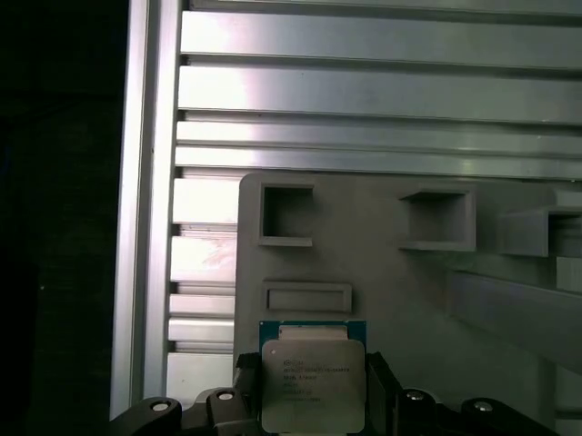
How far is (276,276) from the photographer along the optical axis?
0.792 feet

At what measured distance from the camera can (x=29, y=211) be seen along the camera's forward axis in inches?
42.19

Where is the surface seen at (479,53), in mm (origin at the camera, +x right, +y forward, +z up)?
(136, 255, 121)

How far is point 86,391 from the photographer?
1.052 metres

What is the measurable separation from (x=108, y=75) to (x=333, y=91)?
107.2 cm

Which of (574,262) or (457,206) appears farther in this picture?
(574,262)

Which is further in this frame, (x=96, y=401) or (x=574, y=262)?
(x=96, y=401)

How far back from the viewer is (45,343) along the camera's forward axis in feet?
3.457

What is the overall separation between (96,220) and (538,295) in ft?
3.757

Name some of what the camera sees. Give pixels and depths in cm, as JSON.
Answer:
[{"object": "small square silver-topped cpu", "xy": [313, 382], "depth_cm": 14.4}]

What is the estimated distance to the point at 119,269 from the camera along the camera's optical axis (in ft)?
0.807

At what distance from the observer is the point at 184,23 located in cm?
25.3

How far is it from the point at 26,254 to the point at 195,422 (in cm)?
122.6

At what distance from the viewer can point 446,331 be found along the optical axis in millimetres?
242

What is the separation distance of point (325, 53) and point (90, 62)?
3.620 feet

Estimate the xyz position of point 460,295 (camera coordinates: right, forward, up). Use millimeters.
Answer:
(109, 228, -47)

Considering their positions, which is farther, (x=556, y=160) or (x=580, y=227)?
(x=556, y=160)

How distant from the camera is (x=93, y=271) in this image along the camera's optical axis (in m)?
1.067
